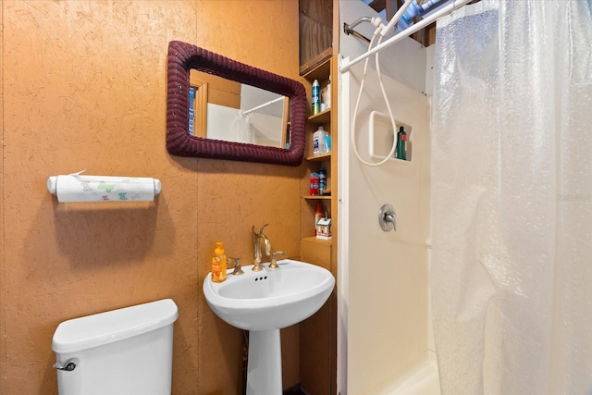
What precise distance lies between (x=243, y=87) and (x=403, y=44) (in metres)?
1.01

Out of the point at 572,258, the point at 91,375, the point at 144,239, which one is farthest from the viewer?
the point at 144,239

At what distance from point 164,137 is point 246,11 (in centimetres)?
77

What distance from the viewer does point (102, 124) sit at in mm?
957

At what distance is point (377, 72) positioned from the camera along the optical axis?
1228mm

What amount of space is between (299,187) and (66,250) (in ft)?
3.35

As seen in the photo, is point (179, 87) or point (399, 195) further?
point (399, 195)

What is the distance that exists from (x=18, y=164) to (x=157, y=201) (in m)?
0.42

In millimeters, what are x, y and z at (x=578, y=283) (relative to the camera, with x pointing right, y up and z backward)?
(703, -214, -643)

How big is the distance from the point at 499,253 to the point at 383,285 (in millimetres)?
743

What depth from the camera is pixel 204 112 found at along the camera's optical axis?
3.80 feet

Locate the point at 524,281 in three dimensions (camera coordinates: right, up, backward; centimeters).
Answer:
(59, -22, -67)

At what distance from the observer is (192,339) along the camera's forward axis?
1.15 meters

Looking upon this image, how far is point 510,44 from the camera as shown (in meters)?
0.69

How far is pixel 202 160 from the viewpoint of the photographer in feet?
3.81

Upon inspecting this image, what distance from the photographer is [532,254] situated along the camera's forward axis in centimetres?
65

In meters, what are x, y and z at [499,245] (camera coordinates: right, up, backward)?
(0.57, -0.14, -0.73)

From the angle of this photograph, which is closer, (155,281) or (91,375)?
(91,375)

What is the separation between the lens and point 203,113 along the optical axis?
1155mm

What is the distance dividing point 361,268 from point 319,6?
1530 millimetres

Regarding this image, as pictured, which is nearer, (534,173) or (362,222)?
(534,173)

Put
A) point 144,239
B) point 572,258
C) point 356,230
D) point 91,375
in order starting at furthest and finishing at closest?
point 356,230 → point 144,239 → point 91,375 → point 572,258

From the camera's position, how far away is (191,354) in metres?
1.14
